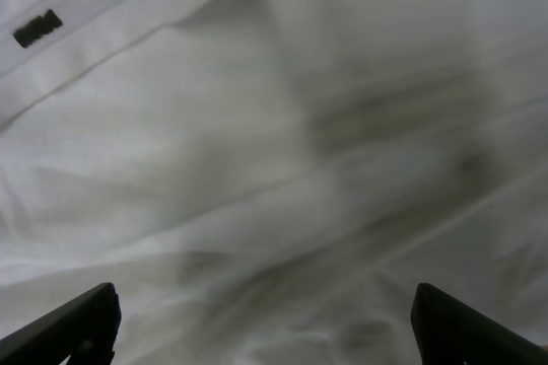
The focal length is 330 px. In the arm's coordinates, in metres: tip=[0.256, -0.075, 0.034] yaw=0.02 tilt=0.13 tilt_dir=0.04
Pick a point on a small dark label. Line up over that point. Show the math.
Small dark label: pixel (43, 24)
Going straight down, the gripper lands at: (251, 211)
Error right in the image ≈ -0.063 m
Error up in the image ≈ 0.071 m
Image right, in the arm's axes = (cos(yaw), sin(yaw)) = (cos(0.02), sin(0.02)) = (1.000, 0.020)
Image up, in the arm's axes = (-sin(yaw), cos(yaw)) = (-0.020, 1.000)
Move = error right × image right + error up × image up = -0.063 × (1.000, 0.020) + 0.071 × (-0.020, 1.000) = (-0.064, 0.070) m
Goal = tip + move = (0.256, -0.075) + (-0.064, 0.070) = (0.192, -0.005) m
Length of the move = √((-0.064)² + 0.070²) = 0.095 m
Lined up before moving (within 0.02 m)? 0.095 ≥ 0.02, so no
